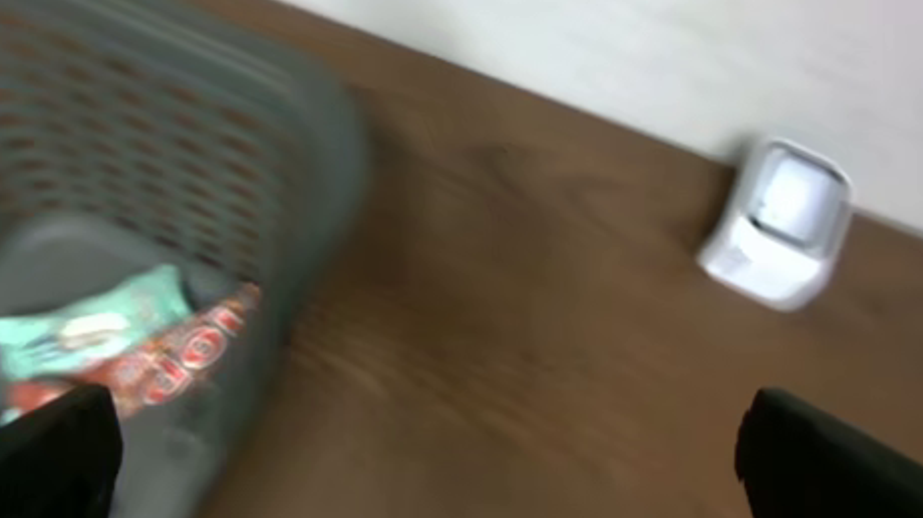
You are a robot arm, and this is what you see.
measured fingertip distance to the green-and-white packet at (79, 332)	430 millimeters
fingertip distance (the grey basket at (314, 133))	227 millimeters
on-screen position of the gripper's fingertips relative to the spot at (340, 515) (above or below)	above
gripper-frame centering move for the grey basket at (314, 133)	left by 51 millimeters and down by 38 millimeters
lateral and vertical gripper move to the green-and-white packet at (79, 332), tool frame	left by 238 millimeters and down by 211 millimeters
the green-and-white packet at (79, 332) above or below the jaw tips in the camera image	above
